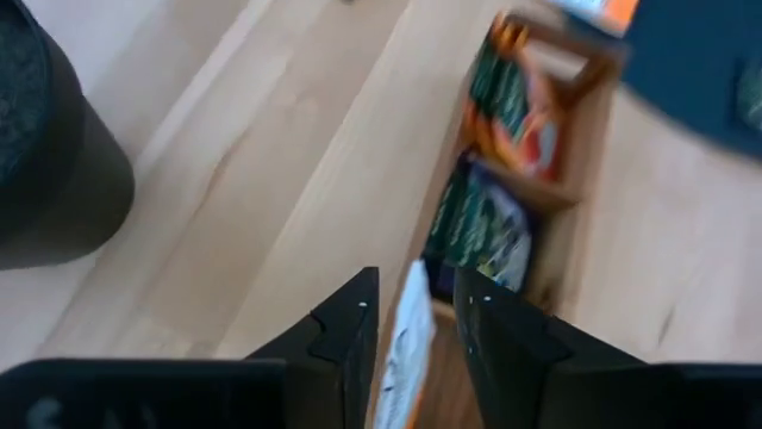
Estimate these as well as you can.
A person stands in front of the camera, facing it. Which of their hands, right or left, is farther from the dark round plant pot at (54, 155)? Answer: left
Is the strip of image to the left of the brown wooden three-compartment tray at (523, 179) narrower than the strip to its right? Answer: no
